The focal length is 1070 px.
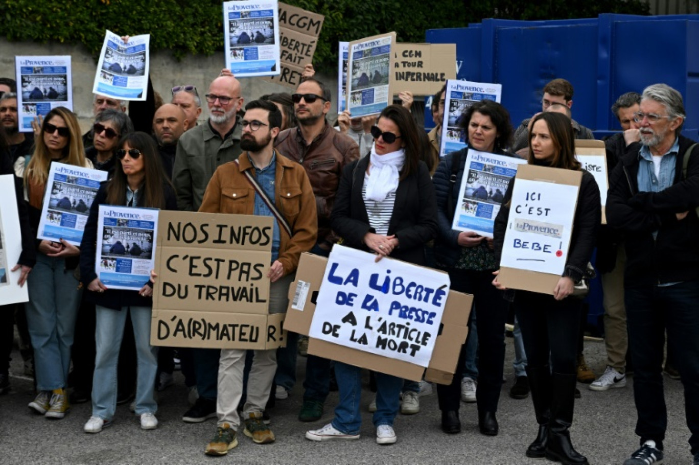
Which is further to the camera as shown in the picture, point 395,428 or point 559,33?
point 559,33

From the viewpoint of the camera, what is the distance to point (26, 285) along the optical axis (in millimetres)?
7125

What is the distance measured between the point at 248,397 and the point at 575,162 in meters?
2.55

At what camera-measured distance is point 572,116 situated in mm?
10094

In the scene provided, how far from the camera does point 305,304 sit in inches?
265

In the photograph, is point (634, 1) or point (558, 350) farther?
point (634, 1)

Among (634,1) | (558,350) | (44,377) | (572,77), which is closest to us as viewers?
(558,350)

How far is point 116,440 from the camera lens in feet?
22.1

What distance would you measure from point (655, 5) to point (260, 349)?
11.8 meters

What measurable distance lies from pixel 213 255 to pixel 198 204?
0.89 m

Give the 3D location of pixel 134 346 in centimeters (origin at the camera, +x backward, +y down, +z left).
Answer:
(-765, 82, 155)

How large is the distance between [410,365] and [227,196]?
1605mm

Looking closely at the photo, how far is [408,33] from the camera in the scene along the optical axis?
1540 cm

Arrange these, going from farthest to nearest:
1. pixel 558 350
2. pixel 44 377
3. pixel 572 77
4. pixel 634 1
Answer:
pixel 634 1, pixel 572 77, pixel 44 377, pixel 558 350

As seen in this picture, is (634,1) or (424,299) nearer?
(424,299)

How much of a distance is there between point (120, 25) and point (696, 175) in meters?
8.26

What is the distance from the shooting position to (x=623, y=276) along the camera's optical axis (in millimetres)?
8336

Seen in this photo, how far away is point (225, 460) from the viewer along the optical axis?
636 cm

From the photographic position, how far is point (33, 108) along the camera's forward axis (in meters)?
8.15

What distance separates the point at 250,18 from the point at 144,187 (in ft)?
7.49

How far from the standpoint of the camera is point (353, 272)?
668 cm

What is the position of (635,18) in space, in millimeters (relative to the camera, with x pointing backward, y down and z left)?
(-9602, -1932, -2576)

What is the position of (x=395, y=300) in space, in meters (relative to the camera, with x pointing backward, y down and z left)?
(-6.67, 0.43, -0.29)
